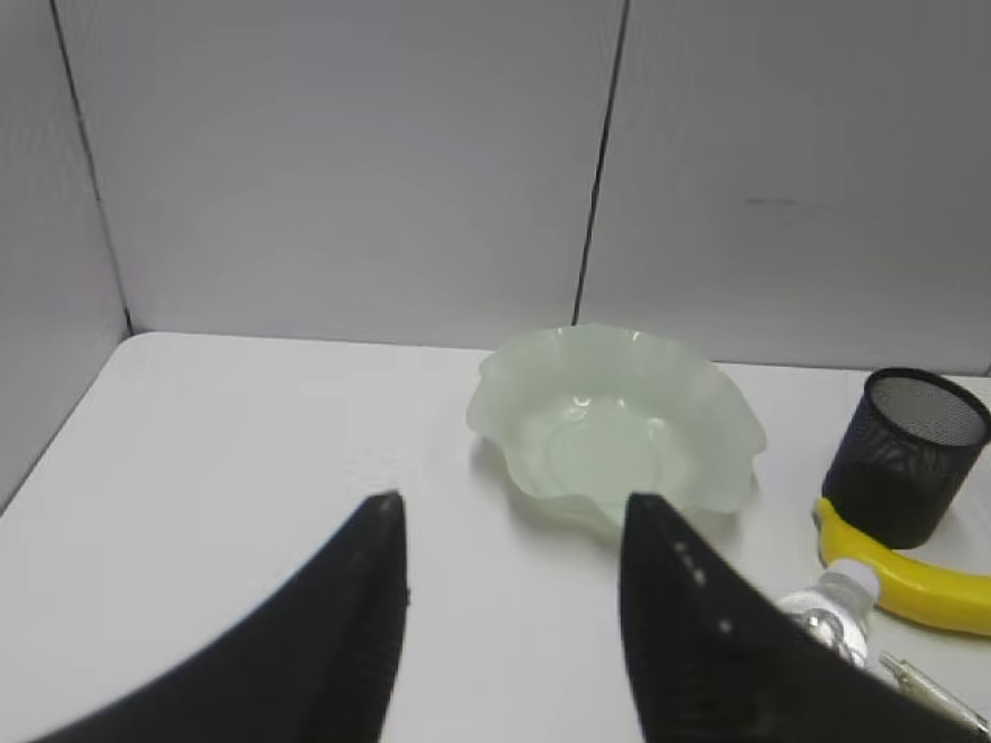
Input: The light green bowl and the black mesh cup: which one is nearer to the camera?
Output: the black mesh cup
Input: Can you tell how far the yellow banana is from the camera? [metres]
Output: roughly 0.480 meters
